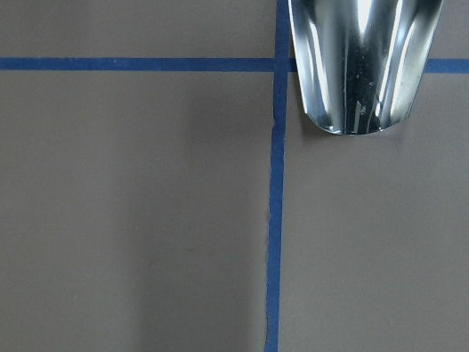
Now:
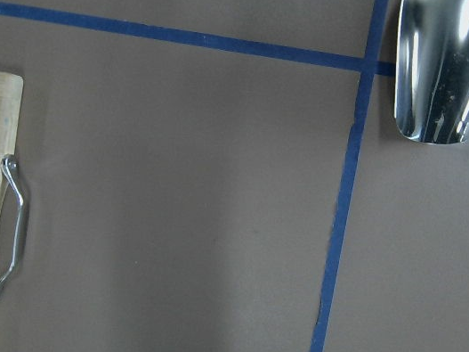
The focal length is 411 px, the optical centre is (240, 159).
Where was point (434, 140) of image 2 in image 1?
[355, 130]
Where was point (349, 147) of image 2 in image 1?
[273, 150]
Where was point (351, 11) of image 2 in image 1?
[255, 13]
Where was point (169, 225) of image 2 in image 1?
[104, 254]
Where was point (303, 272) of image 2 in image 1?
[244, 287]
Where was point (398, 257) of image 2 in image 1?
[342, 259]
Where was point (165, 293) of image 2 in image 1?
[108, 325]
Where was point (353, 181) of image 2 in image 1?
[282, 184]
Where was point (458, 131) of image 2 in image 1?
[377, 117]
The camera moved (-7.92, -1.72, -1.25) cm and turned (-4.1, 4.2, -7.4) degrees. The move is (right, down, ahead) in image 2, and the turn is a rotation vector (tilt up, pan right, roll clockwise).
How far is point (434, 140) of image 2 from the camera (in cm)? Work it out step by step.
Match in image 1: (355, 130)
Lens distortion: small
Without the rotation = (355, 130) rotated by (4.1, -4.2, 7.4) degrees = (328, 114)
Parallax in x = 328 - 434 = -106 px
Pixels from centre = 328 - 240 = 88 px
Depth = (focal length × move right - pixels from centre × move ahead) / parallax = (411 × (-7.92) - 88 × (-1.25)) / (-106) = (-3255.12 - (-110)) / (-106) = -3145.12 / (-106) = 29.7 cm
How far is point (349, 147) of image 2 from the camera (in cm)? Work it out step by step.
Match in image 1: (273, 150)
Lens distortion: small
Without the rotation = (273, 150) rotated by (4.1, -4.2, 7.4) degrees = (246, 123)
Parallax in x = 246 - 349 = -103 px
Pixels from centre = 246 - 240 = 6 px
Depth = (focal length × move right - pixels from centre × move ahead) / parallax = (411 × (-7.92) - 6 × (-1.25)) / (-103) = (-3255.12 - (-7.5)) / (-103) = -3247.62 / (-103) = 31.5 cm
